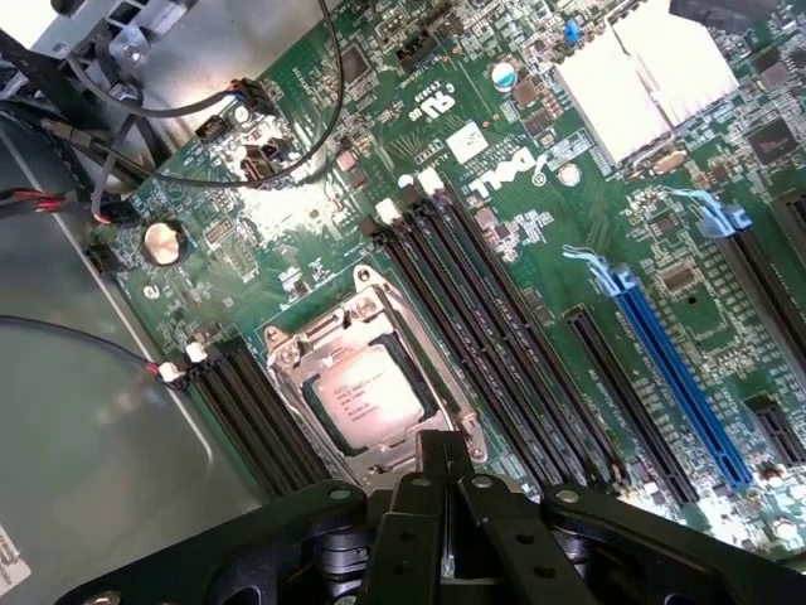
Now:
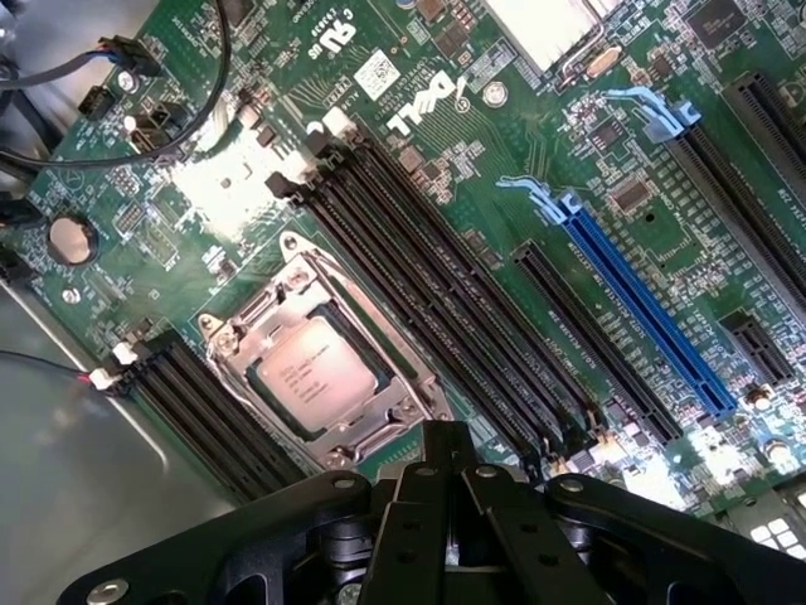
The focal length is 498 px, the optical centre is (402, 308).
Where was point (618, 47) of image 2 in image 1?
[684, 151]
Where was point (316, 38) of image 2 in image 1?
[418, 103]
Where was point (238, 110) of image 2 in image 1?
[337, 153]
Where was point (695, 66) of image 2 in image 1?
[749, 177]
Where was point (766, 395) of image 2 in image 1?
[779, 474]
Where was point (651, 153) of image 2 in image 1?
[701, 244]
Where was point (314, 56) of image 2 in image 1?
[413, 118]
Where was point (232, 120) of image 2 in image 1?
[331, 161]
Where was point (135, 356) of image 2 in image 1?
[205, 355]
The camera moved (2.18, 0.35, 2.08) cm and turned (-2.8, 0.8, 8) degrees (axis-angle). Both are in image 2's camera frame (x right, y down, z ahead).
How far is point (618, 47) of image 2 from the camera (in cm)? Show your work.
In image 1: (684, 151)
Lens distortion: small
With the camera's turn undone = (684, 151) rotated by (2.8, -0.8, -8) degrees = (654, 87)
Parallax in y = 87 - 47 = 40 px
Pixels from centre = 87 - 308 = -221 px
Depth = (focal length · move down - pixels from centre · move ahead) / parallax = (498 · 0.35 - (-221) · 2.08) / 40 = (174.3 - (-459.68)) / 40 = 633.98 / 40 = 15.8 cm
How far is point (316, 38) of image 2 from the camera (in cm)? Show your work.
In image 1: (418, 103)
Lens distortion: small
With the camera's turn undone = (418, 103) rotated by (2.8, -0.8, -8) degrees = (380, 74)
Parallax in x = 380 - 316 = 64 px
Pixels from centre = 380 - 402 = -22 px
Depth = (focal length · move right - pixels from centre · move ahead) / parallax = (498 · 2.18 - (-22) · 2.08) / 64 = (1085.64 - (-45.76)) / 64 = 1131.4 / 64 = 17.7 cm
